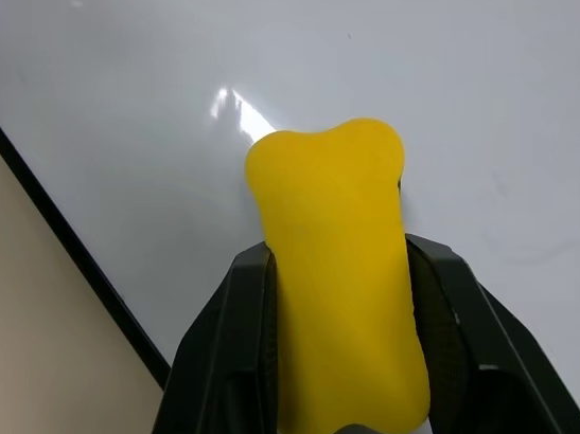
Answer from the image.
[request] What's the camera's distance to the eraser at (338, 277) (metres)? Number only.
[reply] 0.083
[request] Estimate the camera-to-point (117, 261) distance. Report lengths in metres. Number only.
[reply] 0.109
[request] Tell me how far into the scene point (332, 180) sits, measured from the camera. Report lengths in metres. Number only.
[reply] 0.090
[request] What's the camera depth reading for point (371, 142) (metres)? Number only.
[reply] 0.094
